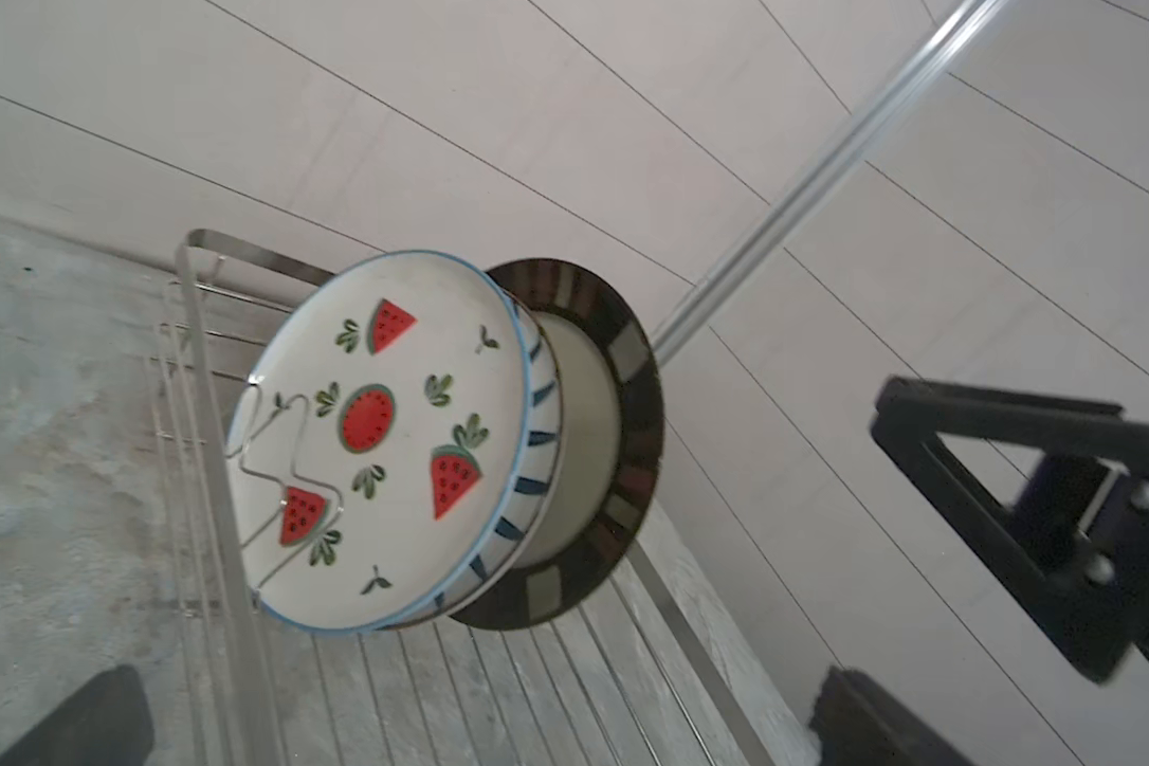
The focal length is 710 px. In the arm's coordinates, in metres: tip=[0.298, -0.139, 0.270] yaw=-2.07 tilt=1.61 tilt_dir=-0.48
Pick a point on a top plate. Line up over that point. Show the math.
Top plate: at (376, 441)
Where the gripper would land: below the picture
Offset right in the picture ≈ 0.044 m
Offset up in the picture ≈ 0.271 m
Picture right, in the arm's axes = (cos(yaw), sin(yaw)) = (cos(-2.07), sin(-2.07)) = (-0.479, -0.878)
Picture up, in the arm's axes = (-sin(yaw), cos(yaw)) = (0.878, -0.479)
Move = offset right · picture right + offset up · picture up = 0.044 · (-0.479, -0.878) + 0.271 · (0.878, -0.479) = (0.217, -0.168) m
Target = tip + move = (0.298, -0.139) + (0.217, -0.168) = (0.515, -0.307) m
Distance to move = √(0.217² + (-0.168)²) = 0.274 m
Lined up to begin with (within 0.02 m)? 0.274 ≥ 0.02, so no
